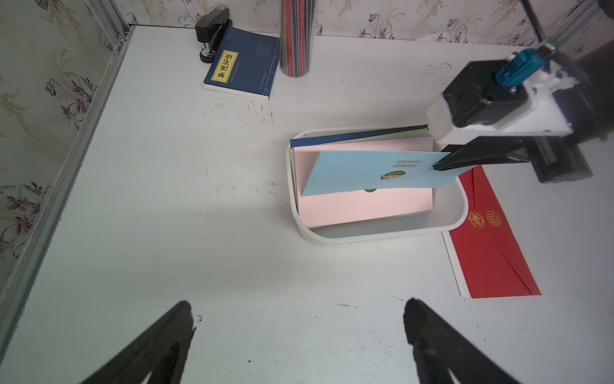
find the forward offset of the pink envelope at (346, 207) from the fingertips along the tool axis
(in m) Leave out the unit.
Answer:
0.199
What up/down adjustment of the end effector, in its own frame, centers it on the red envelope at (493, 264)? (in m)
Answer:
down by 0.154
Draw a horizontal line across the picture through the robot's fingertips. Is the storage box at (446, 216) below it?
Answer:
no
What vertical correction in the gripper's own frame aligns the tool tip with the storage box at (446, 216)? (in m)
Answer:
down by 0.086
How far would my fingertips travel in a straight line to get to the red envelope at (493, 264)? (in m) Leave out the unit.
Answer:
0.372
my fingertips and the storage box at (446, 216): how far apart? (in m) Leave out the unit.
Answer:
0.300
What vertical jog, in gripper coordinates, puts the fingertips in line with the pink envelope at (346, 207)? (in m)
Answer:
down by 0.071
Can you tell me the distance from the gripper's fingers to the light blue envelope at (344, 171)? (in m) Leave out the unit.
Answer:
0.167
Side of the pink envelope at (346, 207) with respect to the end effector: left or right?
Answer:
right
